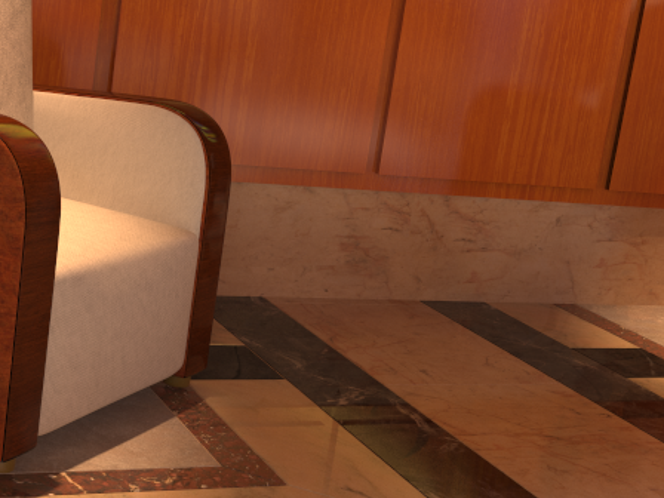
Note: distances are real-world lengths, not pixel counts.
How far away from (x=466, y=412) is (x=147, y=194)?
2.81ft

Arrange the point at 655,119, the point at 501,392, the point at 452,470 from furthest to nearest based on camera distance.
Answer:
the point at 655,119
the point at 501,392
the point at 452,470

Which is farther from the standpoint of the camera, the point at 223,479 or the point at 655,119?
the point at 655,119

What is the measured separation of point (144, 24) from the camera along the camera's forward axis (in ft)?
10.7

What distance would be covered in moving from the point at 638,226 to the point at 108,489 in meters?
2.40

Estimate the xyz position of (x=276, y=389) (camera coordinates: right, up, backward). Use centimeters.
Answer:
(-12, -31, -288)

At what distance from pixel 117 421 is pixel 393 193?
1.42 metres

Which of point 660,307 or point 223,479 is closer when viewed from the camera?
point 223,479

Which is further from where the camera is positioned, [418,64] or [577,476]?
[418,64]

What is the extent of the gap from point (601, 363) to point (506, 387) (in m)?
0.45

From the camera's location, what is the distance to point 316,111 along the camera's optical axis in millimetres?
3524

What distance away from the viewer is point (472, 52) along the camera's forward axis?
12.1ft

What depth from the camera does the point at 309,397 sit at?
285 cm

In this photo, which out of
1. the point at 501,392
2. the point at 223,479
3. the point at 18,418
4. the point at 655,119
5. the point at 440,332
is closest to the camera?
the point at 18,418

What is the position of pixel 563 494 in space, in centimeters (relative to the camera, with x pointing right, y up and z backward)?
(44, -47, -253)

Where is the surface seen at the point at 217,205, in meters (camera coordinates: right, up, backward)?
(-0.24, 0.09, -2.69)

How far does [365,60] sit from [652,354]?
1132 millimetres

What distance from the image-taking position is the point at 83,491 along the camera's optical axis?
2.20 meters

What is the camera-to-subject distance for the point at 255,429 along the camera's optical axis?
2.62 m

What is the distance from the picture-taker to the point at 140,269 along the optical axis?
8.01 feet

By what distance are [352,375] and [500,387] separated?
366 millimetres

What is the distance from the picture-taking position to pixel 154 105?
2.66 metres

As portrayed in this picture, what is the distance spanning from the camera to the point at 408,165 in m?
3.69
